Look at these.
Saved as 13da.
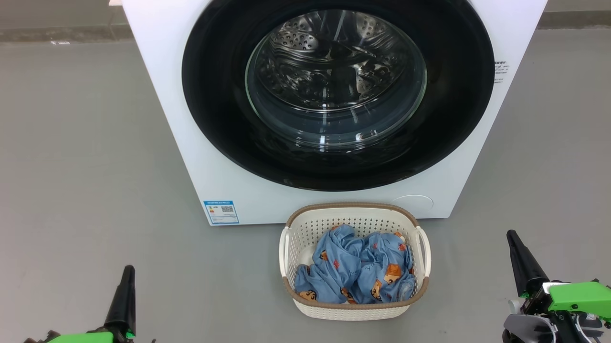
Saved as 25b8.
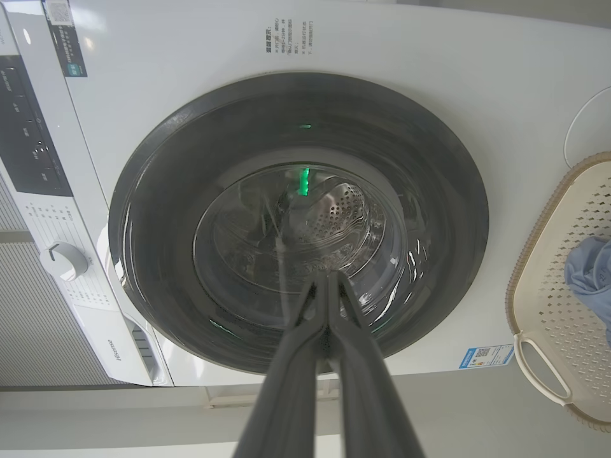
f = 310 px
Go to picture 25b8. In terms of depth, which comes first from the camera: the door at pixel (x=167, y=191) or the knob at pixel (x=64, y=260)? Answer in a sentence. Depth-wise, of the door at pixel (x=167, y=191) and the knob at pixel (x=64, y=260), the nearer is the door.
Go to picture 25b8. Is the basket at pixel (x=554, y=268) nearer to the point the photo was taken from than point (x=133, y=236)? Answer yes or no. no
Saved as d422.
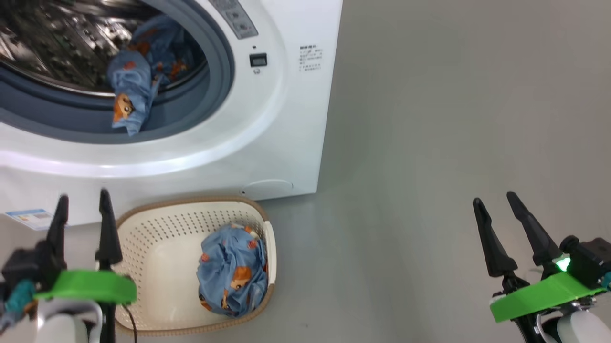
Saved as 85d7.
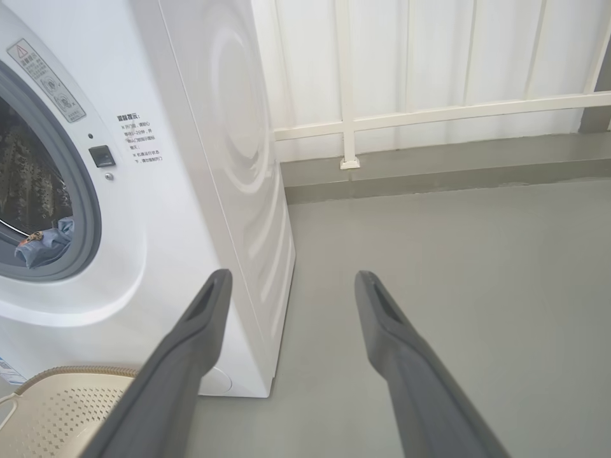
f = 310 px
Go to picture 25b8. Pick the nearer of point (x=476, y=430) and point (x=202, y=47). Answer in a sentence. Comparing point (x=476, y=430) with point (x=202, y=47), the nearer to the camera is point (x=202, y=47).
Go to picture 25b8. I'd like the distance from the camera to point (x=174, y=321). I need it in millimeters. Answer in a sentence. Measured from the camera, point (x=174, y=321) is 442mm away.
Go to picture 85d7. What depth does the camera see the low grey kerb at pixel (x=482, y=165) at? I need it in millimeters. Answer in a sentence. Seen from the camera, the low grey kerb at pixel (x=482, y=165) lies at a depth of 1105mm.
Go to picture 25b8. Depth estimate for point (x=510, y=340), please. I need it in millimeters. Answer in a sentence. The camera's distance to point (x=510, y=340) comes out to 566mm.
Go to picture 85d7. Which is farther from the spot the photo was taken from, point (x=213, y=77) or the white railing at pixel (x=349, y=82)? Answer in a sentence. In terms of distance to the camera, between point (x=213, y=77) and the white railing at pixel (x=349, y=82) the larger belongs to the white railing at pixel (x=349, y=82).
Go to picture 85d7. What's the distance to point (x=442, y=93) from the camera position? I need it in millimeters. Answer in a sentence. Seen from the camera, point (x=442, y=93) lies at a depth of 1128mm.
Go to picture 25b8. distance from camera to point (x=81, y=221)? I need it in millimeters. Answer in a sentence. The z-distance from the camera to point (x=81, y=221) is 404mm.
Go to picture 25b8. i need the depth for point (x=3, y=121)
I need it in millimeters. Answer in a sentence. The camera is separated from point (x=3, y=121) by 347mm.
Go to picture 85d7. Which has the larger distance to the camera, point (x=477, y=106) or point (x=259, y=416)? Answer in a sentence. Between point (x=259, y=416) and point (x=477, y=106), the one that lies farther from the camera is point (x=477, y=106).
